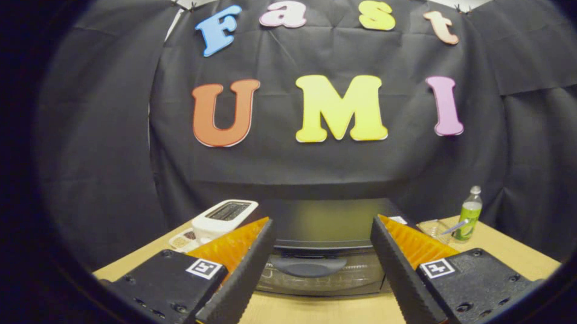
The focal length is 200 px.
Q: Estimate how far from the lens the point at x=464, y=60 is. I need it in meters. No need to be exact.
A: 0.50 meters
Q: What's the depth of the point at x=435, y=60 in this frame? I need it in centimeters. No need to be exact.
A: 57 centimeters
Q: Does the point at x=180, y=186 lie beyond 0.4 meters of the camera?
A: yep
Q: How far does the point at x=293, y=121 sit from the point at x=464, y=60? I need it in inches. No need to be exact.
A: 36 inches
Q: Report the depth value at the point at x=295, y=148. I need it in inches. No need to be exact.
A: 27 inches
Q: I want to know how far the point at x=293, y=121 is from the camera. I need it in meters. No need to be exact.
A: 0.68 meters
